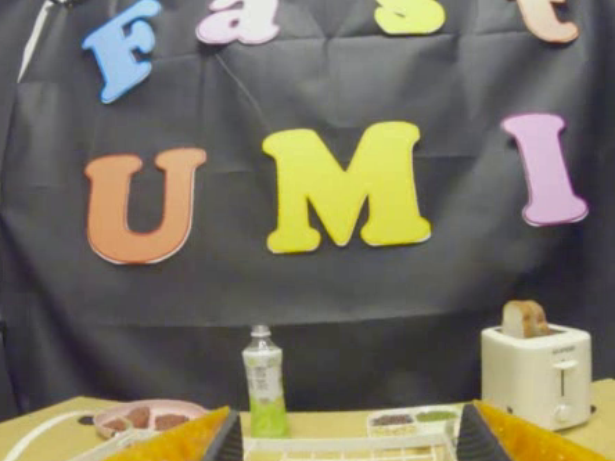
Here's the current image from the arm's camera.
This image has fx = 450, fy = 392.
Next, the distance between the spot at pixel 333,427 and the spot at pixel 477,314.
[a] 42.0cm [b] 83.5cm
a
depth from camera for the spot at pixel 68,375
[a] 47.2cm [b] 95.2cm [c] 23.4cm
b
Roughly how much farther back than the spot at pixel 417,458 is the spot at pixel 477,314?
[a] 59.1cm [b] 40.3cm
b
What's the range from the camera to the spot at pixel 349,166?
[a] 217.7cm [b] 99.1cm
b
How much extra distance from the camera does the spot at pixel 333,427 have compared with the spot at pixel 557,399?
[a] 74.1cm [b] 15.3cm [c] 162.9cm [d] 33.7cm
b
